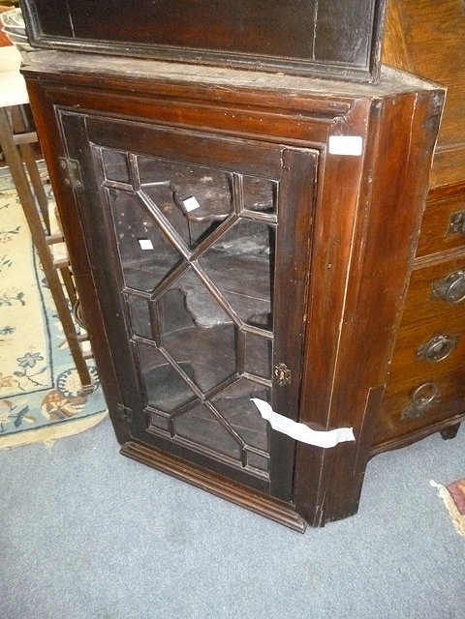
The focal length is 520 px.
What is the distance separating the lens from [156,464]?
1.27 m

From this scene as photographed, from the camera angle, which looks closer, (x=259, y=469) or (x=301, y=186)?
(x=301, y=186)

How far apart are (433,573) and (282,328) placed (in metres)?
0.68

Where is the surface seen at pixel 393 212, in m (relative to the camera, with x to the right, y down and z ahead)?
(0.22, -0.13, 0.71)

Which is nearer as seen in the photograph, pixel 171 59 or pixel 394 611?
pixel 171 59

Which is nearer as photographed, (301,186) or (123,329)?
(301,186)

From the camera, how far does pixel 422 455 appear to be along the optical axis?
132 cm

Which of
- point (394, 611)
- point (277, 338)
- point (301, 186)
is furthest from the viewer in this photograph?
point (394, 611)

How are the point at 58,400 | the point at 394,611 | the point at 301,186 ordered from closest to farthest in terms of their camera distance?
1. the point at 301,186
2. the point at 394,611
3. the point at 58,400

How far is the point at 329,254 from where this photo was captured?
73 centimetres

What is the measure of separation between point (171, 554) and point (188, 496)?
0.14m

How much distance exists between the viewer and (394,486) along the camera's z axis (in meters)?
1.26

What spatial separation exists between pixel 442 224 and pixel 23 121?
232 cm

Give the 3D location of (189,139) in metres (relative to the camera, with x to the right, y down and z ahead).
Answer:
(-0.06, -0.24, 0.74)

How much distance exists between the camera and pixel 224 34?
2.24 feet

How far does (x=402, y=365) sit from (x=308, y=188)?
0.50m

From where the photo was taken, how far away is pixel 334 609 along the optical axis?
41.2 inches

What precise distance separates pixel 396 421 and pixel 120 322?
634mm

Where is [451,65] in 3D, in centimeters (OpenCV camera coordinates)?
(34, -38, 81)

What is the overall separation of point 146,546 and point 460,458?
0.80 metres

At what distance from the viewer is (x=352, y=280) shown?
74 cm

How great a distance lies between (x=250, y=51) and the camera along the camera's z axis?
680 mm

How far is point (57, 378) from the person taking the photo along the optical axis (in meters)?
1.58
